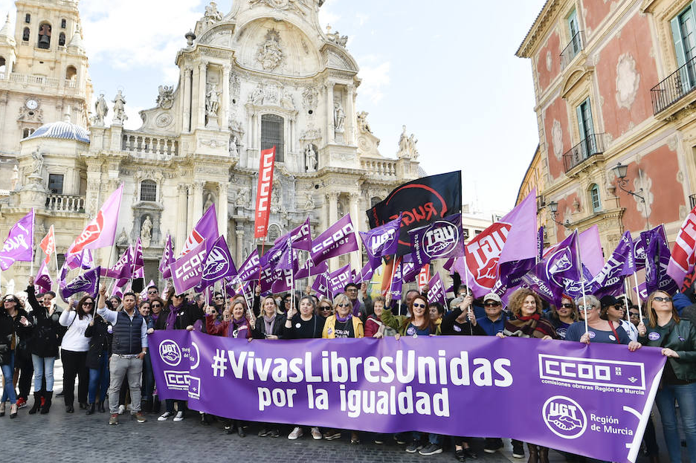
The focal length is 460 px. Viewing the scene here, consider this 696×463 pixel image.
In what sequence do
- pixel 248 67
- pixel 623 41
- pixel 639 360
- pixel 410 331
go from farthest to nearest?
pixel 248 67
pixel 623 41
pixel 410 331
pixel 639 360

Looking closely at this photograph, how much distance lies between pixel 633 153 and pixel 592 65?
423cm

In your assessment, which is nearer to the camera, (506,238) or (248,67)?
(506,238)

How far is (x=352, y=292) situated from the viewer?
10453 millimetres

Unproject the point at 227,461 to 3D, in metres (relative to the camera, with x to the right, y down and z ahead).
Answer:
(-1.48, 2.78, 5.46)

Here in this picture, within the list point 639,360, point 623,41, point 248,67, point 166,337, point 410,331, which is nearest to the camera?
point 639,360

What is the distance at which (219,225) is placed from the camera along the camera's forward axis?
27236 mm

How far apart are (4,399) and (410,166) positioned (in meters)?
29.8

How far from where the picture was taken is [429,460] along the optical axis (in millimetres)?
5798

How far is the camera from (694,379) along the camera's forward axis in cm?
524

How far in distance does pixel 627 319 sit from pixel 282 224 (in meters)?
24.4

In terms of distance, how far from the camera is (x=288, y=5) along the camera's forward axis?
1314 inches

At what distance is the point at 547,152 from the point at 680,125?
8249mm

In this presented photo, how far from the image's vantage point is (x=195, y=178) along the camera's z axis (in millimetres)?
27272

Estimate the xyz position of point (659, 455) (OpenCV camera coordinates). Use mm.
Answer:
(3769, 2741, 6133)

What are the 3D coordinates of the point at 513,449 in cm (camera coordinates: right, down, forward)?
(205, 277, 614)

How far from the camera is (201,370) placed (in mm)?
7098

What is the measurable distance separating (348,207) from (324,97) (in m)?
8.43

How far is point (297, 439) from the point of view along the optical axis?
21.5 ft

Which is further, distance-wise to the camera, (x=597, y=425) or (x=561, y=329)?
(x=561, y=329)

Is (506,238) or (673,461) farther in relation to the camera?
(506,238)

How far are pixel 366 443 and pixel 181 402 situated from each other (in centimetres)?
364

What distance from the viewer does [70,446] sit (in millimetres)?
5864
